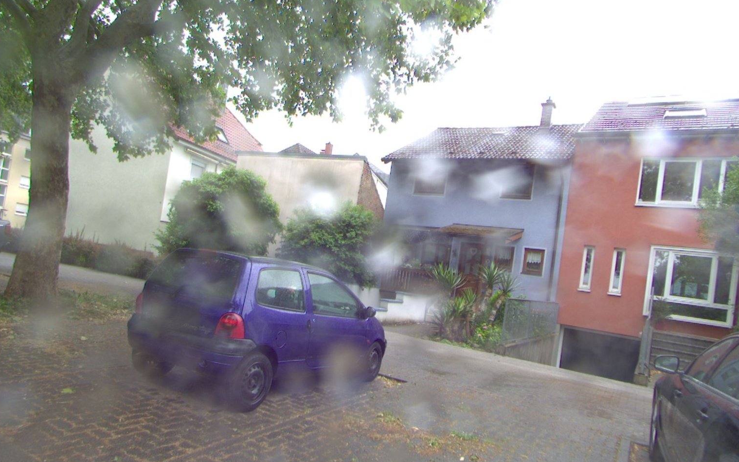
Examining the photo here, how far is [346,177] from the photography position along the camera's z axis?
2164cm

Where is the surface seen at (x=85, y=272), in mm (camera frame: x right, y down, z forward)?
(-9723, 1368, 16400)

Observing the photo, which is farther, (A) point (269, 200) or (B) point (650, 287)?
(A) point (269, 200)

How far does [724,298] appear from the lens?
15.5m

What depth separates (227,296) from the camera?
4.36 m

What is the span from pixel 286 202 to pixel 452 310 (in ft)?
42.7

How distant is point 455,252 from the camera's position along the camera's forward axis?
1787 cm

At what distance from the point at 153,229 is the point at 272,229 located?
35.7 feet

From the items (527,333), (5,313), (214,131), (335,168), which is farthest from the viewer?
(335,168)

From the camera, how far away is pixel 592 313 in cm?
1527

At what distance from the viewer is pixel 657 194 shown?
49.1 ft

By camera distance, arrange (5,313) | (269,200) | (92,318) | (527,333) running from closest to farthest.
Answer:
(5,313)
(92,318)
(527,333)
(269,200)

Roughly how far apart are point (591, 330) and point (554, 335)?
1527 mm

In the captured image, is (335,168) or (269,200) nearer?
(269,200)

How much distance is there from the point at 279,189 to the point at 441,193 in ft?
27.5

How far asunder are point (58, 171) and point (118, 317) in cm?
249

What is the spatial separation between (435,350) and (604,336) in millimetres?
8532

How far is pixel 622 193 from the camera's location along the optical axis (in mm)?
15390

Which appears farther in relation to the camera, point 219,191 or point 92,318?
point 219,191

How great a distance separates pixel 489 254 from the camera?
1726 cm

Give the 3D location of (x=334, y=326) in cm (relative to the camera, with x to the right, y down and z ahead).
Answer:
(-40, 107, 556)

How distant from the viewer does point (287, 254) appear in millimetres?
18202

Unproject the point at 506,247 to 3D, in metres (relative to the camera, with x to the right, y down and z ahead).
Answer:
(4.87, 0.57, 17.10)
